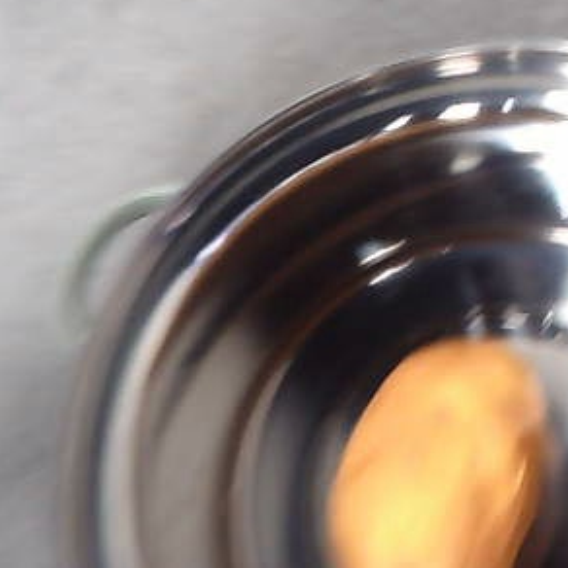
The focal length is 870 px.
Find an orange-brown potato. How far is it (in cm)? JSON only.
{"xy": [436, 493], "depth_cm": 25.3}
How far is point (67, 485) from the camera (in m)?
0.27
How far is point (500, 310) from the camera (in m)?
0.33
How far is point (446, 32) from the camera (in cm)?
45.9
